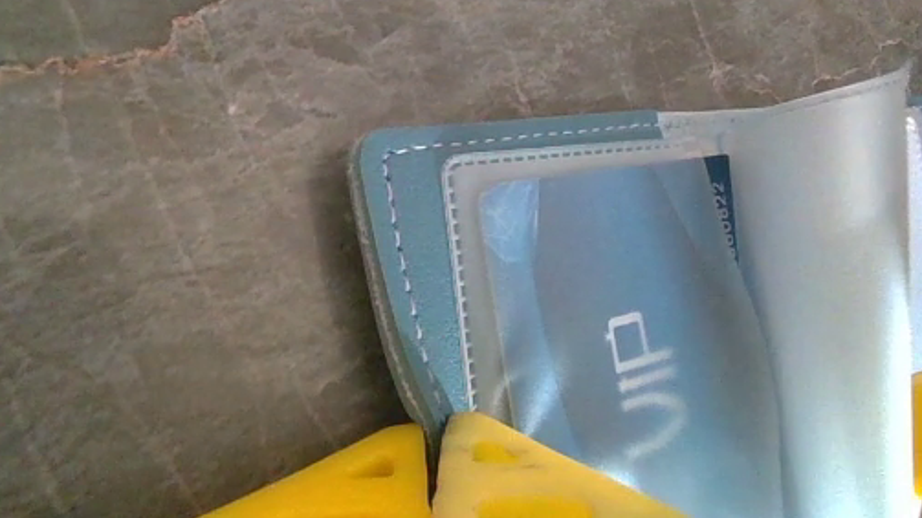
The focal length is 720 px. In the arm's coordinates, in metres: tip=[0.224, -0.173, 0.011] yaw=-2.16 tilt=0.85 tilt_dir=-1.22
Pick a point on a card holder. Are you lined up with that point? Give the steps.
Card holder: at (409, 233)
Where the gripper would land, going straight down: (429, 456)
Error right in the picture ≈ -0.006 m
Error up in the picture ≈ 0.029 m
Picture right, in the arm's axes = (cos(yaw), sin(yaw)) = (cos(-2.16), sin(-2.16)) = (-0.556, -0.831)
Picture up, in the arm's axes = (-sin(yaw), cos(yaw)) = (0.831, -0.556)
Move = error right * picture right + error up * picture up = -0.006 * (-0.556, -0.831) + 0.029 * (0.831, -0.556) = (0.027, -0.011) m
Target = tip + move = (0.224, -0.173) + (0.027, -0.011) = (0.251, -0.184) m
Distance to move = sqrt(0.027^2 + (-0.011)^2) = 0.029 m
Lined up (within 0.02 m)? 0.029 >= 0.02, so no
